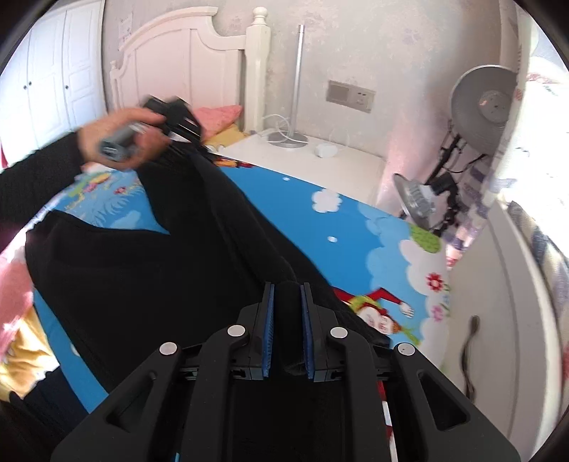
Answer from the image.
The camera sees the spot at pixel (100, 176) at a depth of 0.506 meters.
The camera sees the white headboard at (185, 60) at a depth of 0.743 meters.
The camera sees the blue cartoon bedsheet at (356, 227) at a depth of 0.385 meters.
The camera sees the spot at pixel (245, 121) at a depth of 0.834 meters.
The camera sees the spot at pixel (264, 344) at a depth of 0.071 meters.
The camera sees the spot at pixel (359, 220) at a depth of 0.401 meters.
